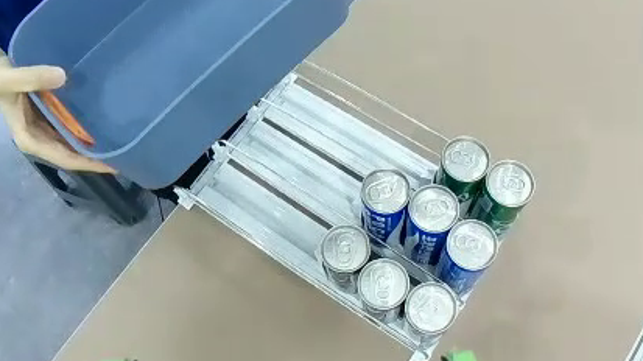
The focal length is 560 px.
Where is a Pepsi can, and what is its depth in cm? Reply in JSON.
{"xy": [385, 187], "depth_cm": 56.7}
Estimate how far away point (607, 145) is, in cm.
69.2
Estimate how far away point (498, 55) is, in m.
0.762
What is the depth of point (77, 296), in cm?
166.0
